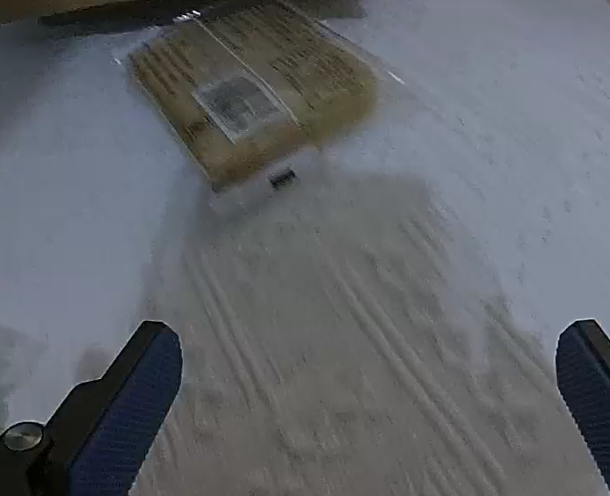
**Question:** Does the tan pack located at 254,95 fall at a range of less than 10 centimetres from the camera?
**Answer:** no

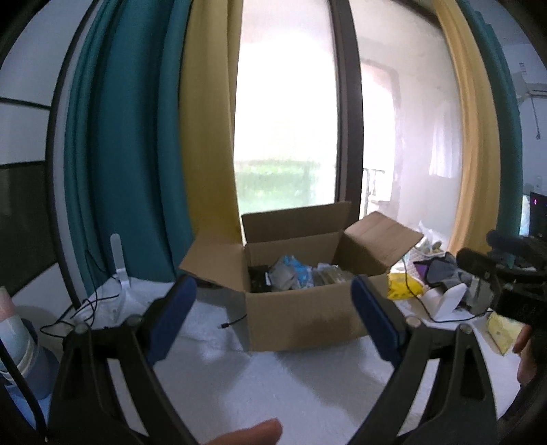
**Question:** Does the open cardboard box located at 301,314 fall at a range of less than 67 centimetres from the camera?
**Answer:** yes

